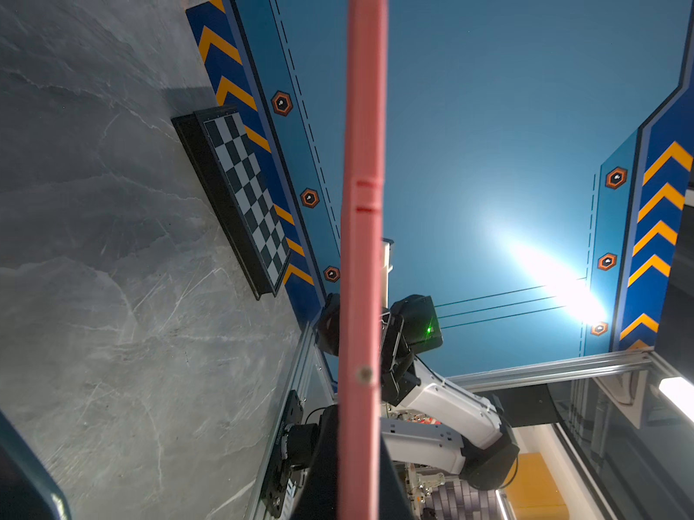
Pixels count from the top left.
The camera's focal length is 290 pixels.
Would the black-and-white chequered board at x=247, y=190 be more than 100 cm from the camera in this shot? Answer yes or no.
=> no
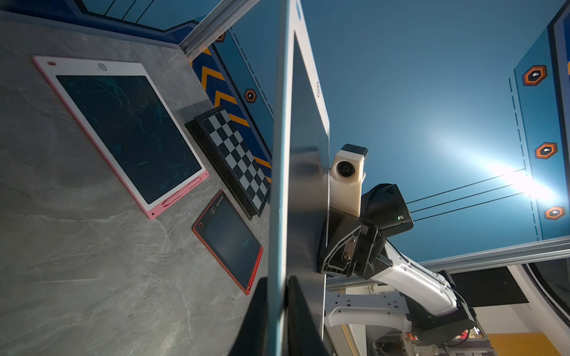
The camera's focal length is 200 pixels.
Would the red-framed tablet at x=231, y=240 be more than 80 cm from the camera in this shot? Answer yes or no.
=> no
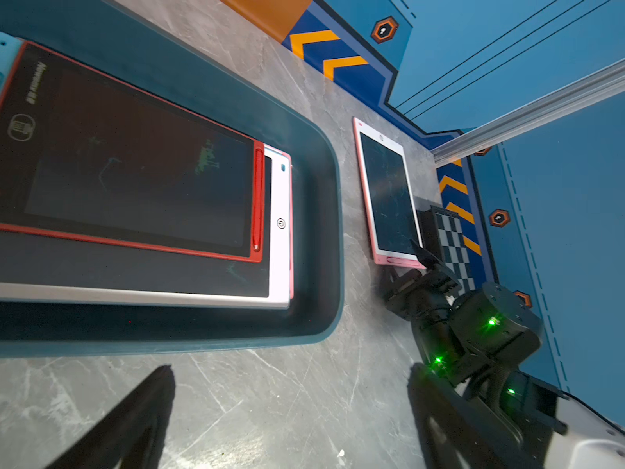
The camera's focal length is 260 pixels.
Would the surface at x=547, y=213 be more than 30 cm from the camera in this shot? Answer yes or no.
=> yes
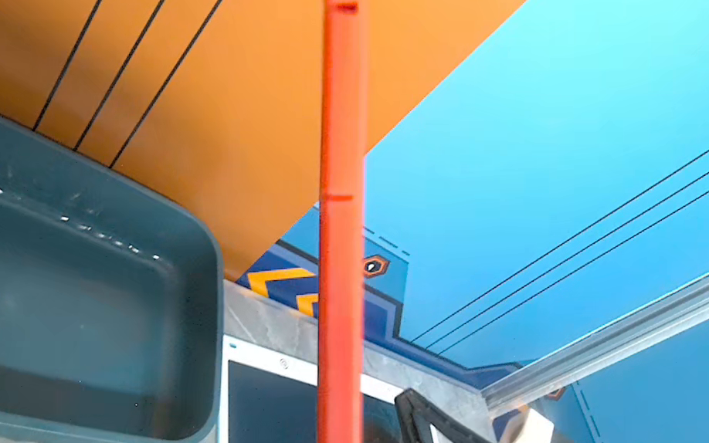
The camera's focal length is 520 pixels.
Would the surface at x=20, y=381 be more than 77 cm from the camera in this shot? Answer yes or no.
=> no
